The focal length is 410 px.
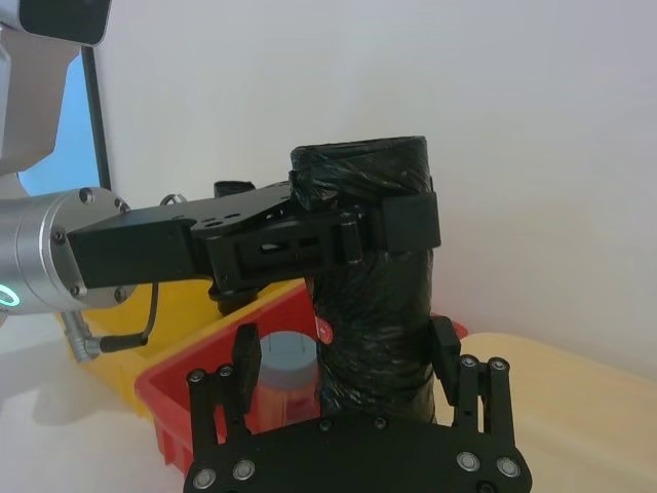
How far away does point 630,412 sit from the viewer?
31.7 centimetres

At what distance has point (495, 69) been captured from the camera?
35.8 cm

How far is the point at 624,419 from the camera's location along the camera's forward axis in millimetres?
320

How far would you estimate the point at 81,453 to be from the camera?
0.311 m

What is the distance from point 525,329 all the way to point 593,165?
0.169 metres

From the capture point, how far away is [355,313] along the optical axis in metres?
0.143

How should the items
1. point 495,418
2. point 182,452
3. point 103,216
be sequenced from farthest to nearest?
point 182,452, point 103,216, point 495,418

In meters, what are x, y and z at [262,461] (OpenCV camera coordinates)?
(-0.018, 0.056, 0.104)

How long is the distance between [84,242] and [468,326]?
38.7cm

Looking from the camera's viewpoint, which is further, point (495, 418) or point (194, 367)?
point (194, 367)

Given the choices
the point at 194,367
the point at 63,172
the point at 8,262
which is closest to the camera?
the point at 8,262

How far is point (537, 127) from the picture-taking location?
35.1cm

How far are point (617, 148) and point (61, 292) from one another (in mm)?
386

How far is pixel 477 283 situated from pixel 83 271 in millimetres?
367

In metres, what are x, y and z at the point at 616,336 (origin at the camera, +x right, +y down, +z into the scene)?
(0.255, 0.080, 0.356)

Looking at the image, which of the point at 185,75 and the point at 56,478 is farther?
the point at 185,75

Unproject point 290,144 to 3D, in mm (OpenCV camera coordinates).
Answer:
(-53, -134, 529)

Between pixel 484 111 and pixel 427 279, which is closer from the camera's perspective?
pixel 427 279

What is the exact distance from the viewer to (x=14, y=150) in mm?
171

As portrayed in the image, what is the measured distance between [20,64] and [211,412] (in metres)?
0.147

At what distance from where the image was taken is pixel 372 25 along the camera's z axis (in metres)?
0.418

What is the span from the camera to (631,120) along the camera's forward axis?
1.009 ft

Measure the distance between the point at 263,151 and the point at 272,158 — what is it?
0.064 ft
